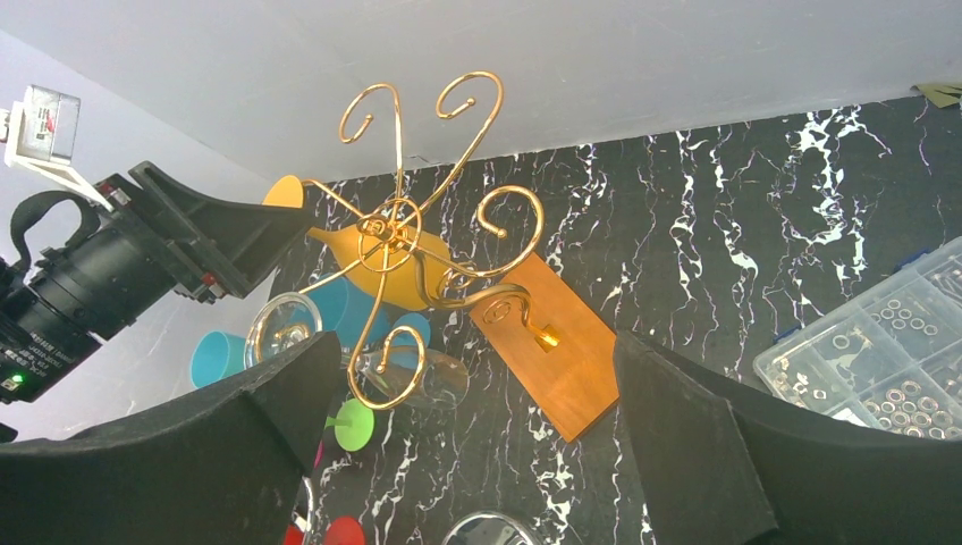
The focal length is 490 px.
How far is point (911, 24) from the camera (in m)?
0.43
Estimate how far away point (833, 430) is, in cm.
7.1
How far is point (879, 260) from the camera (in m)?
0.47
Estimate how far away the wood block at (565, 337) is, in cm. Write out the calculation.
True size ≈ 11.7 cm
Opposite edges: (516, 375), (595, 315)
Size in the image = √((595 - 516)² + (375 - 315)²) = 99 px
Distance from the camera = focal length · true size / size in the image = 490 · 11.7 / 99 = 57.9 cm
